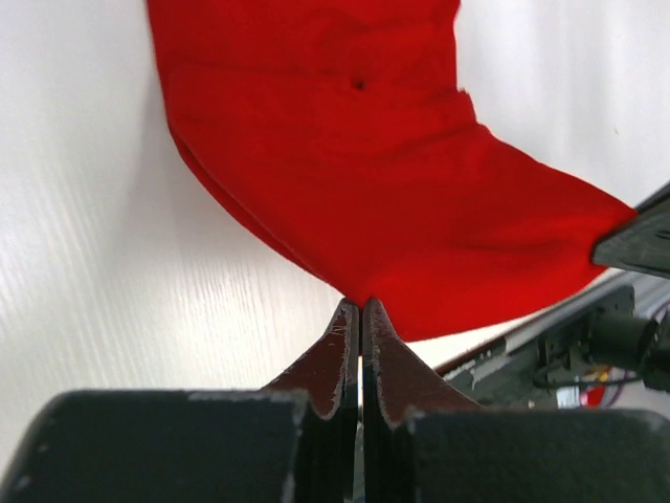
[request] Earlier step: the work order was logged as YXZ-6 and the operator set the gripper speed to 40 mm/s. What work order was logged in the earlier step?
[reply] The work order logged was YXZ-6.
[request] Compute the depth of the point at (332, 84) in camera coordinates. Use cm.
[reply] It's roughly 28.7 cm from the lens.
[request] Depth to the cloth at (375, 178), please. Use cm.
[reply] It's roughly 28.5 cm from the lens.
[request] For the log: distance between the cloth at (375, 178) and the point at (332, 84) in cm?
[reply] About 6.6 cm apart.
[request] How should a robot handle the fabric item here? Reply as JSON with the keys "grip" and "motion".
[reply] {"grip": "pinch an edge gently but firmly", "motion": "move slowly and keep the fabric from bunching or snagging"}
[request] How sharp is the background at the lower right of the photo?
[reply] Somewhat soft and blurry
[request] i need the depth for the point at (564, 343)
Use cm.
[reply] Somewhere near 46.7 cm.
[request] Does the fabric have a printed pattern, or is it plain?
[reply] The fabric looks plain, with no printed pattern on it.
